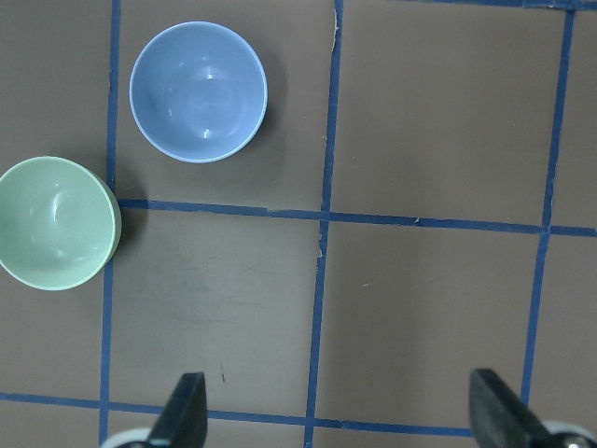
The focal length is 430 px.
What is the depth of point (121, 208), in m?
0.487
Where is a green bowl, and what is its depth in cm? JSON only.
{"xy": [59, 210], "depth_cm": 47.8}
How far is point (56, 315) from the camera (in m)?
0.499
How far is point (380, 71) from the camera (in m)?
0.464
